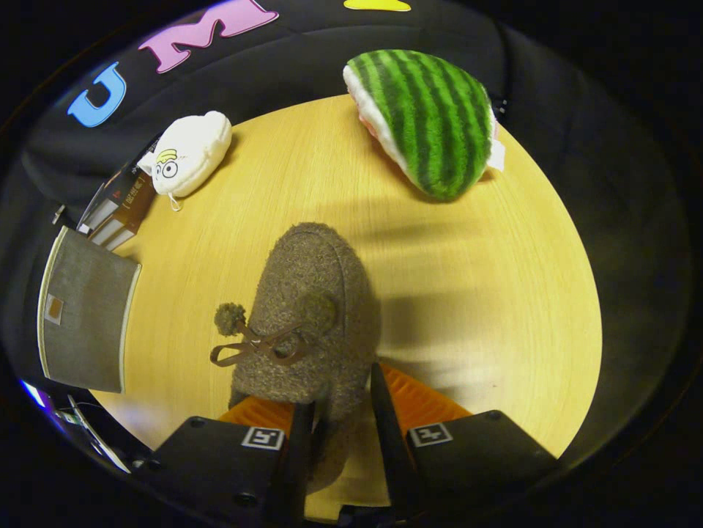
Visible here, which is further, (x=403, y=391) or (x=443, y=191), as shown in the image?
(x=443, y=191)

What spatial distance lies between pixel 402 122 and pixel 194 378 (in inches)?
13.96

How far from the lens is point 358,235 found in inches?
8.56

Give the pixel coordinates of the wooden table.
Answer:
(490,293)

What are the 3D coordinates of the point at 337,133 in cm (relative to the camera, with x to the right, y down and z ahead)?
(-1.8, -22.3, 30.9)

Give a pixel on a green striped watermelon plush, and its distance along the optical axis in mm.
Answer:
(428, 122), 161 mm

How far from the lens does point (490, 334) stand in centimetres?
14.9

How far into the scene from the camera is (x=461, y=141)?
164 millimetres

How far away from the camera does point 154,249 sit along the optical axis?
1.023 feet

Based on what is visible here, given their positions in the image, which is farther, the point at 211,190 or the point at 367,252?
the point at 211,190

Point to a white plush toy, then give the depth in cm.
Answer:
[190, 154], 27.7 cm

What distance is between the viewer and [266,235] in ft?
0.815

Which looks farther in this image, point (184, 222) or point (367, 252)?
point (184, 222)

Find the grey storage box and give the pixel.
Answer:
[84, 315]

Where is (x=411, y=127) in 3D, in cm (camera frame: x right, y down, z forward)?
(5.1, -13.2, 16.8)

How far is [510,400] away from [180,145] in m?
0.536

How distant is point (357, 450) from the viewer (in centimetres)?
12.9

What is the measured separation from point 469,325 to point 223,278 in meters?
0.245

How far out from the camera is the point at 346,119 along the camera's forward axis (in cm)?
32.7

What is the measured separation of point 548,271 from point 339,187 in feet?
0.755

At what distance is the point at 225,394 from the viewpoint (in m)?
0.177

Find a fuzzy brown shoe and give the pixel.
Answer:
(310, 308)
